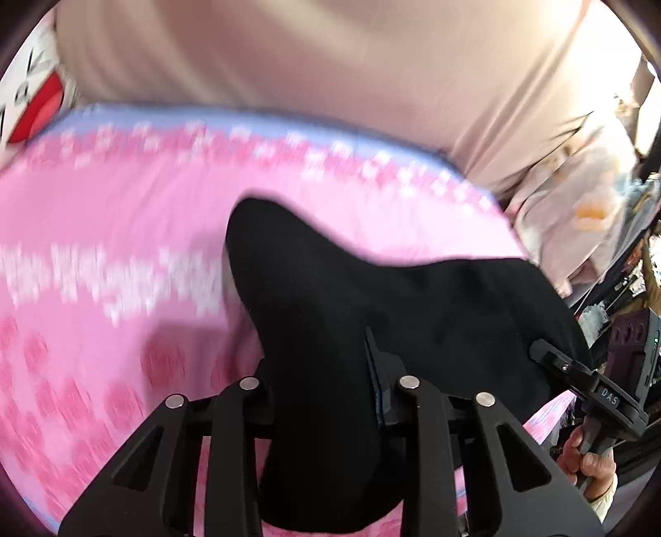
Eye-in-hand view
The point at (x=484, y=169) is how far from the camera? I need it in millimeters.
About 582 mm.
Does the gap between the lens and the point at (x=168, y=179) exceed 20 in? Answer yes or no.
No
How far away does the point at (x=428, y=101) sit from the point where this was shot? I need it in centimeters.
Estimated at 41.4 cm.
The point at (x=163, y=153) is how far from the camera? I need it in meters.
0.300 m from the camera.
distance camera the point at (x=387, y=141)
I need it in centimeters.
The camera is 56.0 cm from the point at (x=387, y=141).
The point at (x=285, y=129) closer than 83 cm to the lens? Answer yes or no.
Yes
